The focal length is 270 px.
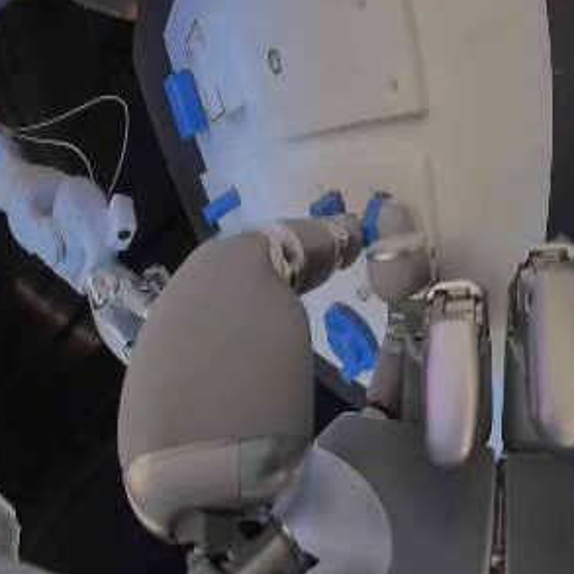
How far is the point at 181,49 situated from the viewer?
0.244 metres

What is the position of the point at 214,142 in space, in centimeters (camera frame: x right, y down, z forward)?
(-8.6, -12.6, 28.0)

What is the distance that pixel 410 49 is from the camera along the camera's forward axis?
7.6cm

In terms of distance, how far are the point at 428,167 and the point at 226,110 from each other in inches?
6.22

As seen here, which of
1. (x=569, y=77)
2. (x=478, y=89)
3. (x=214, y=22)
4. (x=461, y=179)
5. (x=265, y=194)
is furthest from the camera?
(x=265, y=194)

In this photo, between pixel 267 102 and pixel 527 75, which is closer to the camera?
pixel 527 75

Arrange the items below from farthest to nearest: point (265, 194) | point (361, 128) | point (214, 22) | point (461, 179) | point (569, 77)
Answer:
point (265, 194)
point (214, 22)
point (361, 128)
point (461, 179)
point (569, 77)

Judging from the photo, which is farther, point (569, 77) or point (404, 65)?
point (404, 65)

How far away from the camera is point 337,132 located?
13.4 centimetres

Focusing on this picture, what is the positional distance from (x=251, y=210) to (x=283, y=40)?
0.513 ft

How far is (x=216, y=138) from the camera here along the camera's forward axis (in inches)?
10.69

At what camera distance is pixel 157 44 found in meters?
0.312

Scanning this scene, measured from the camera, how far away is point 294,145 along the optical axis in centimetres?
17.0

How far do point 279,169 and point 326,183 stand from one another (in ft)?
0.180

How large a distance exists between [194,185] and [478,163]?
43.5 centimetres

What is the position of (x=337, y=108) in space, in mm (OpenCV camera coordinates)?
(22, -70, 117)

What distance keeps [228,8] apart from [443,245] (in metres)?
0.188

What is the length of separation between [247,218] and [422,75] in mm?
226

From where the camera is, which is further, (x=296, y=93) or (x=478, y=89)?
(x=296, y=93)

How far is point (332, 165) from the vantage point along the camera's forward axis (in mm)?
146

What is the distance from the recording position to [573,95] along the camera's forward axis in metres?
0.041

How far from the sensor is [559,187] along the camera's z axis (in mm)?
58

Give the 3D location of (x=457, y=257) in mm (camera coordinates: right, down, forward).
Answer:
(82, -11, 110)
